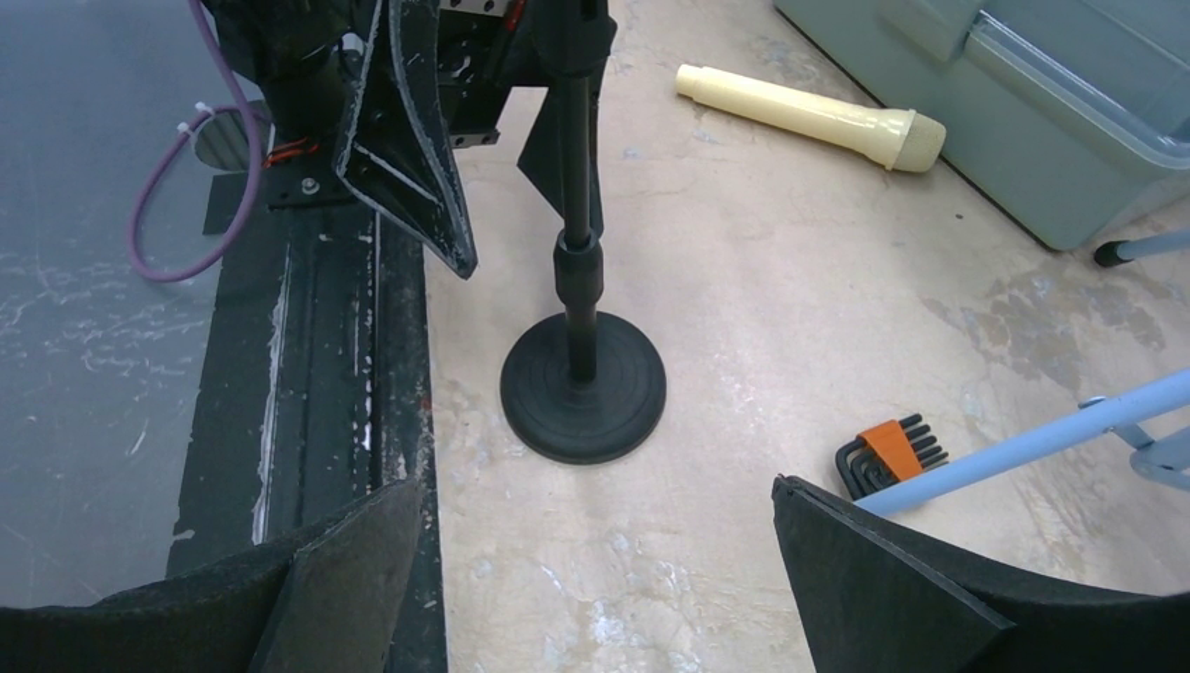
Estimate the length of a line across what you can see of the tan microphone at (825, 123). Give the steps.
Physical size ≈ 22.5 cm
Opposite edges: (683, 94), (941, 148)
Size in pixels = √((941 − 683)² + (148 − 94)²) = 264 px
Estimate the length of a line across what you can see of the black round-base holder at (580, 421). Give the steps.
Physical size ≈ 10.6 cm
Opposite edges: (501, 389), (665, 389)
Size in pixels = 665 − 501 = 164 px
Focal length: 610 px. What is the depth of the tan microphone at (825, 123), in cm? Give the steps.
Distance = focal length × physical size / size in pixels = 610 × 22.5 / 264 = 52.0 cm
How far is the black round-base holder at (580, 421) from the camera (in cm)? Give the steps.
Distance = focal length × physical size / size in pixels = 610 × 10.6 / 164 = 39.4 cm
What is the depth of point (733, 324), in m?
0.44
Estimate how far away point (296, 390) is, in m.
0.40
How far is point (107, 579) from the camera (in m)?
0.34
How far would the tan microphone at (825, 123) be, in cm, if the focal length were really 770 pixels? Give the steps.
Distance = focal length × physical size / size in pixels = 770 × 22.5 / 264 = 65.6 cm
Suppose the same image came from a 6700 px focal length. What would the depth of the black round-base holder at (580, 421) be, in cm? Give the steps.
Distance = focal length × physical size / size in pixels = 6700 × 10.6 / 164 = 433.0 cm
